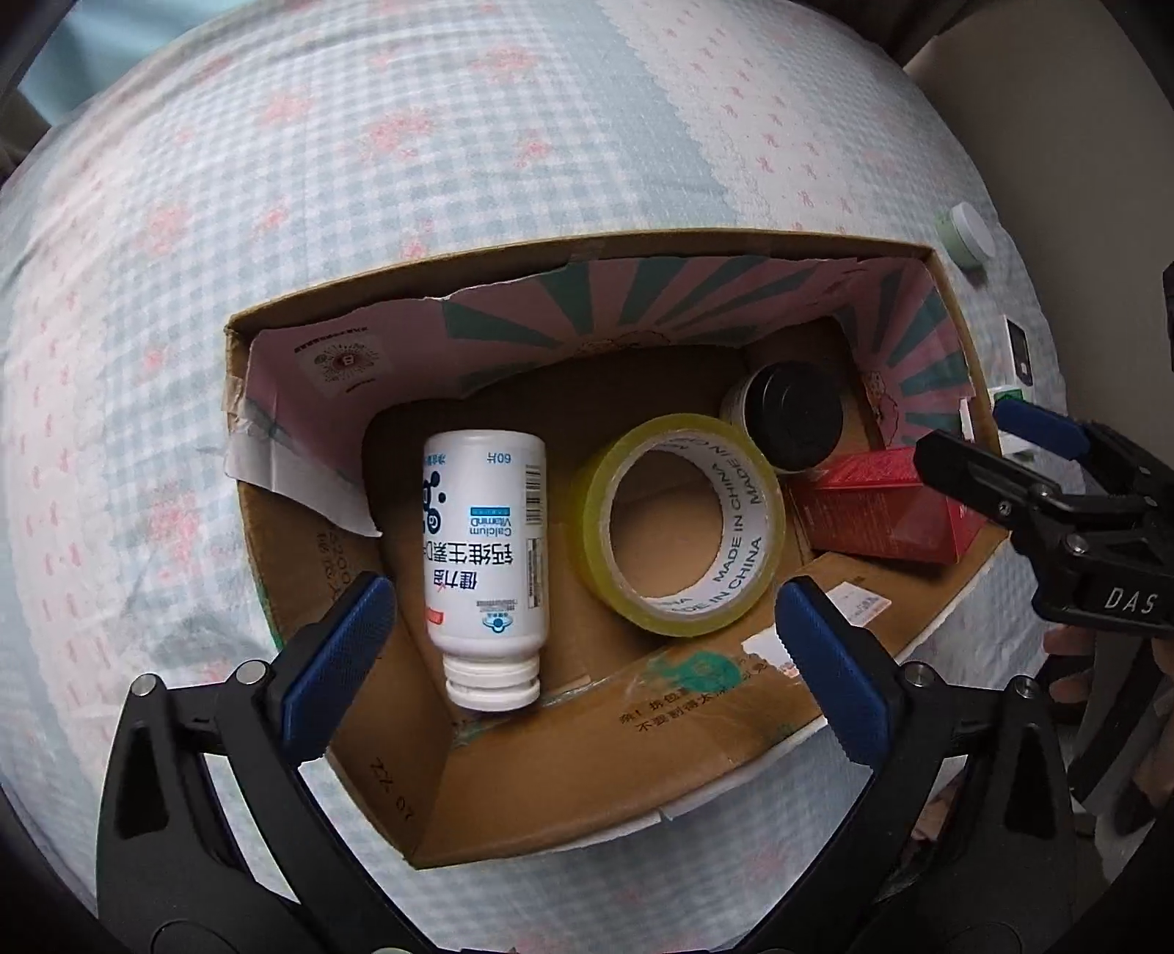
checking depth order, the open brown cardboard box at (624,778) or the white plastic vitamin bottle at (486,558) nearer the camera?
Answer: the open brown cardboard box
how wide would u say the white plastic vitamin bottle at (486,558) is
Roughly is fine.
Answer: My estimate is 4 cm.
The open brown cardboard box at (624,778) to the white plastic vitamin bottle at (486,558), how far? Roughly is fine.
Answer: About 8 cm.
